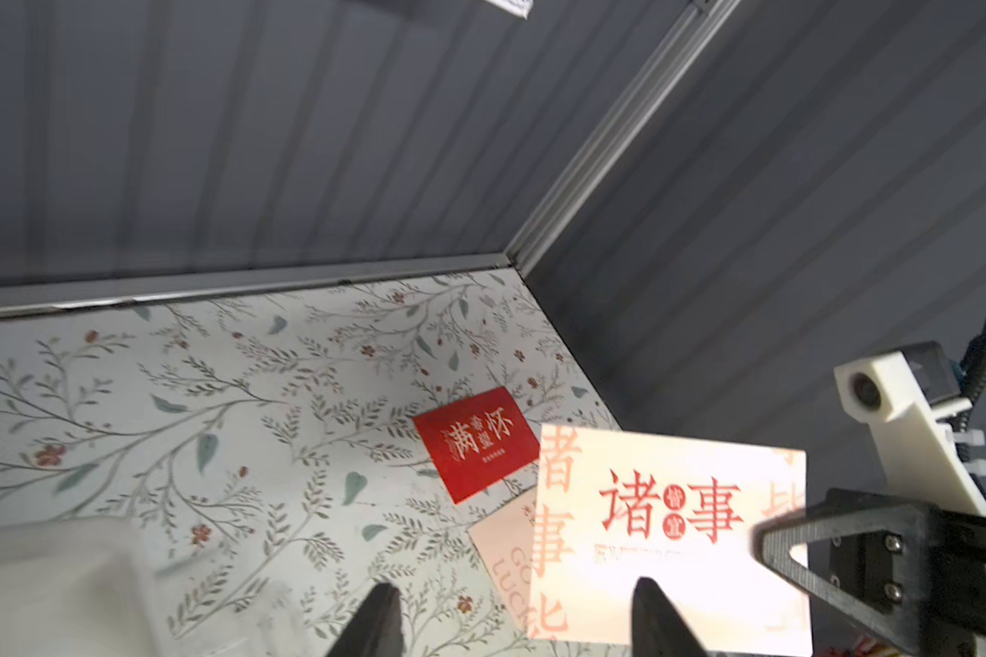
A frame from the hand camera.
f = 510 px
The real-world width of the red postcard @ column 482, row 442 is close to 9.1 centimetres.
The pale peach postcard @ column 650, row 506 sits 25.9 centimetres from the camera.
